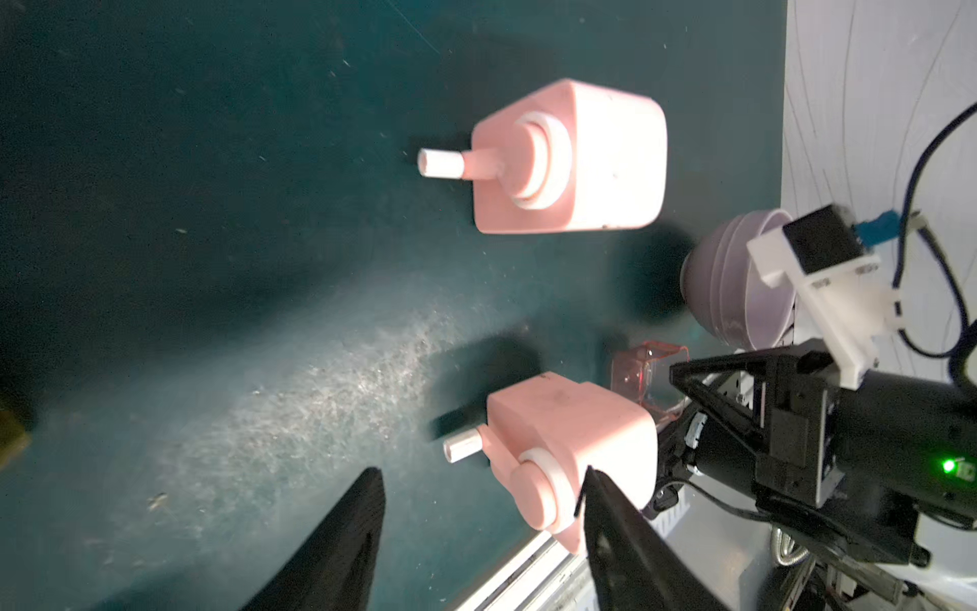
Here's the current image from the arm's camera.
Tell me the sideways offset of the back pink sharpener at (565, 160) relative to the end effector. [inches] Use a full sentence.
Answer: The lateral move that lines the hand up with the back pink sharpener at (565, 160) is 1.2 in to the right.
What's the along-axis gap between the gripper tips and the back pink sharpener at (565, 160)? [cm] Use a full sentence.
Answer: Along the gripper's pointing direction, the back pink sharpener at (565, 160) lies ahead of the fingertips by 7.0 cm.
